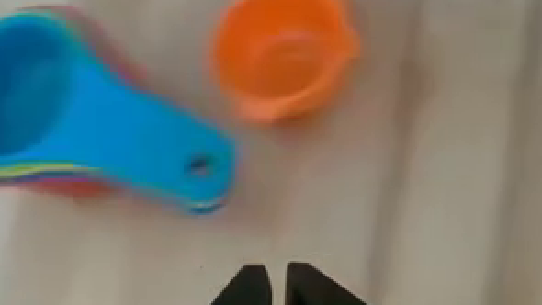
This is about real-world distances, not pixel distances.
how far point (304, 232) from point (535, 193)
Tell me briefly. It comes to 3.8 in.
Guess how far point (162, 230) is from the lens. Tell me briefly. About 11.2 in.
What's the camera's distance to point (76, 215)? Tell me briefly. It's 11.7 in away.
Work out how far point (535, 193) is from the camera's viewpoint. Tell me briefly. About 9.8 in.
